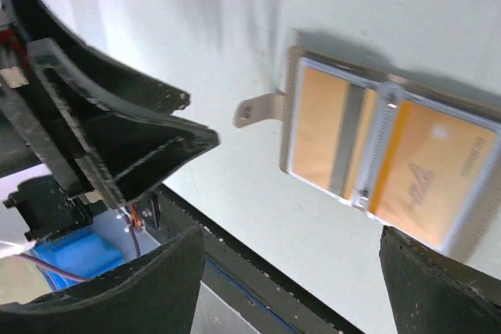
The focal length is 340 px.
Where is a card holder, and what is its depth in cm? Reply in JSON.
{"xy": [415, 153], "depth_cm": 20.3}
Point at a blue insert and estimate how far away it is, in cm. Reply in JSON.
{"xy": [80, 254], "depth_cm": 72.4}
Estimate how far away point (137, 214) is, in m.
0.541
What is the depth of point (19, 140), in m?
0.179
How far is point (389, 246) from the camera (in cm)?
13.5
